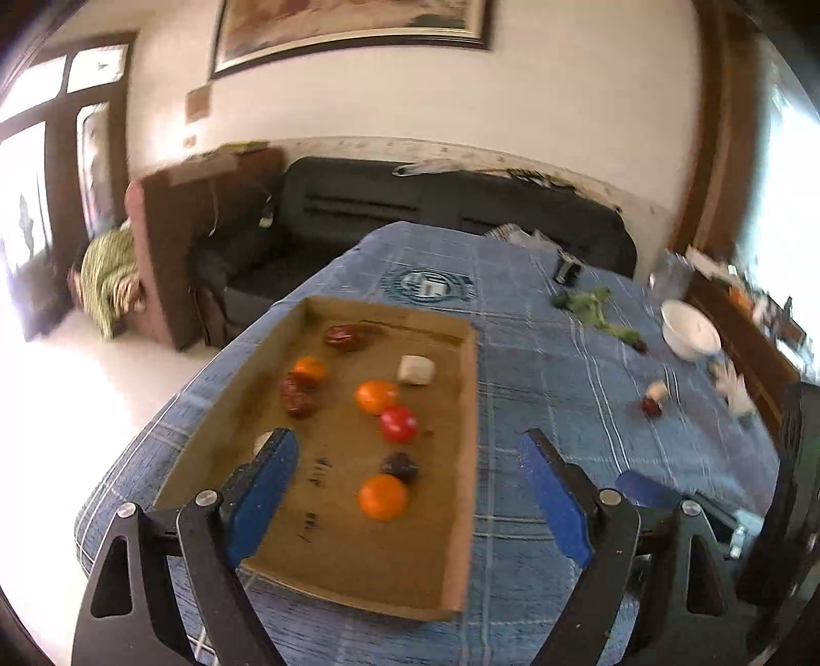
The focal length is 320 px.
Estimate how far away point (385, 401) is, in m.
0.264
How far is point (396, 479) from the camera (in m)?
0.207
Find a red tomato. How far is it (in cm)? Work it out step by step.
Position in the image: (398, 424)
Edge pixels: (396, 406), (400, 443)
Apparent size = √((400 - 396)² + (443 - 406)²) = 37 px
Physical size ≈ 3.0 cm
Distance from the camera = focal length × physical size / apparent size = 320 × 3.0 / 37 = 25.9 cm
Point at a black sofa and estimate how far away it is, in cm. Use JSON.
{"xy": [410, 205], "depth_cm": 135.5}
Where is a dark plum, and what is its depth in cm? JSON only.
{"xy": [401, 466], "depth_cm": 22.0}
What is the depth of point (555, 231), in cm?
125.7
